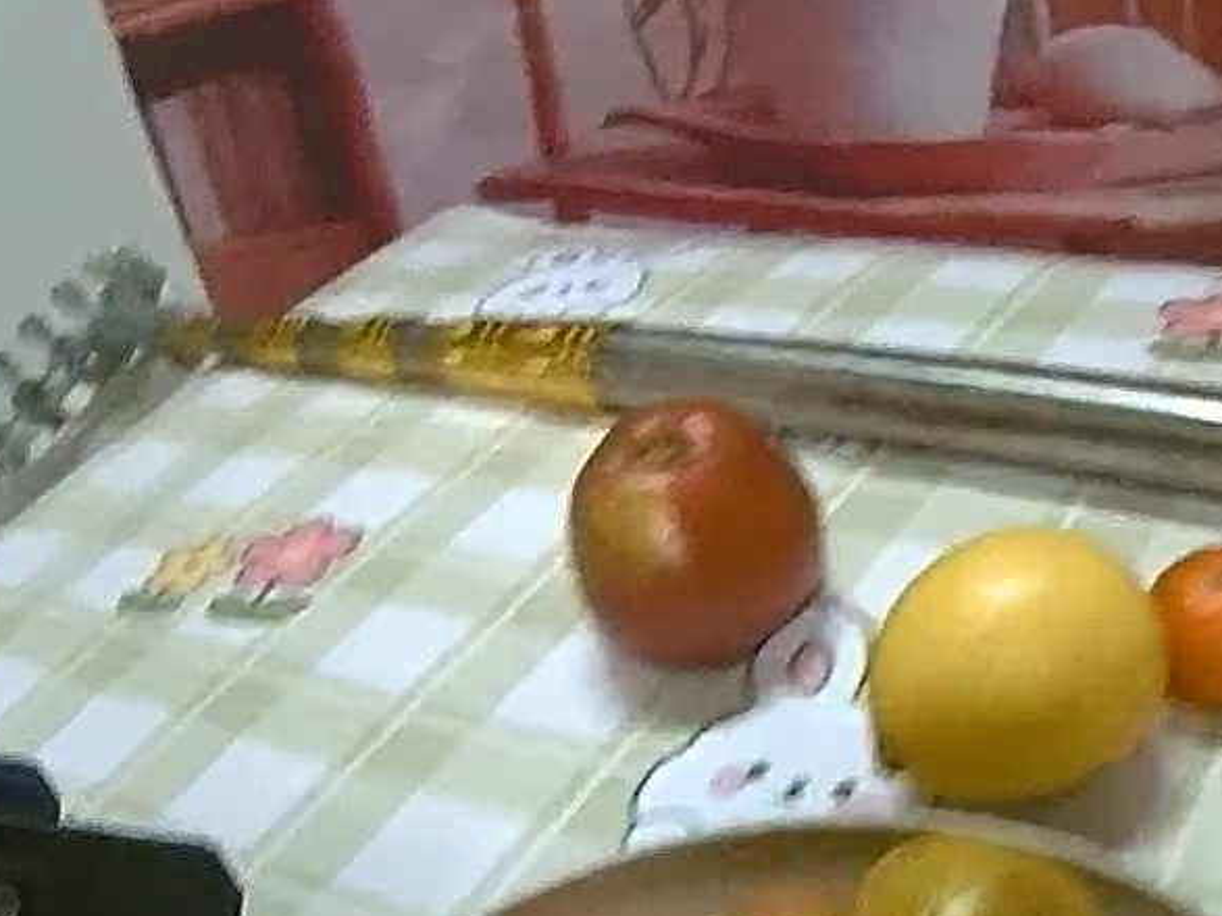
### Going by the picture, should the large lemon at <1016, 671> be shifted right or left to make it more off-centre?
Right.

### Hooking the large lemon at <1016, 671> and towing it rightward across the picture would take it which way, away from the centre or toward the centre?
Away from the centre.

